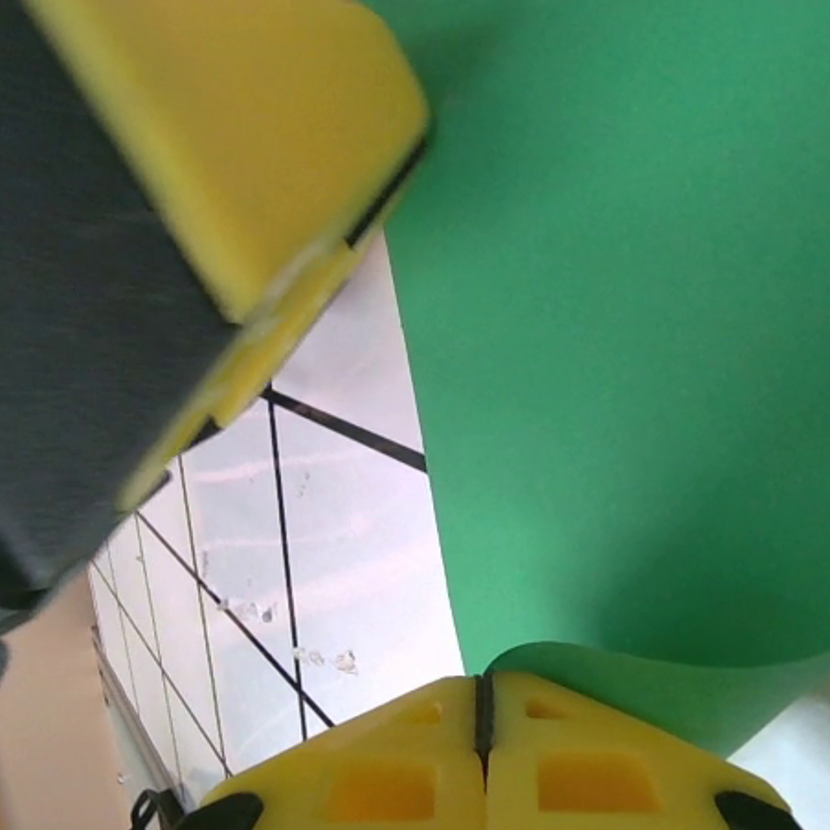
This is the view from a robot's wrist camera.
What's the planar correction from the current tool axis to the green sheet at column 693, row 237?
right: 2.6 cm and up: 5.6 cm
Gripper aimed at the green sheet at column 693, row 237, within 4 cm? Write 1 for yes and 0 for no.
0
